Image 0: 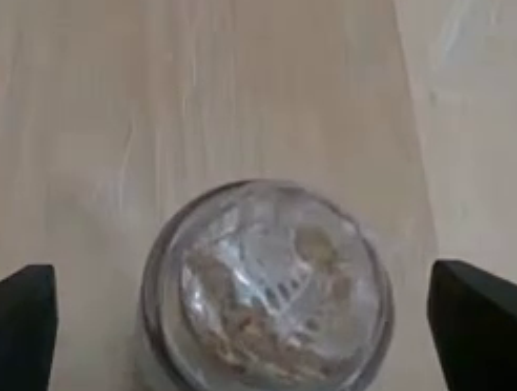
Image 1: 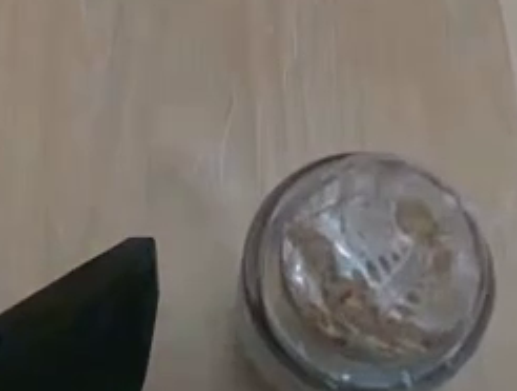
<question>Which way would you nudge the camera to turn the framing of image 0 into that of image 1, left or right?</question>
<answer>Left.</answer>
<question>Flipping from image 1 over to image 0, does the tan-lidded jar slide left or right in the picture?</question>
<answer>Left.</answer>
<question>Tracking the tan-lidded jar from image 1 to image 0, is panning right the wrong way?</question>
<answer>Yes.</answer>
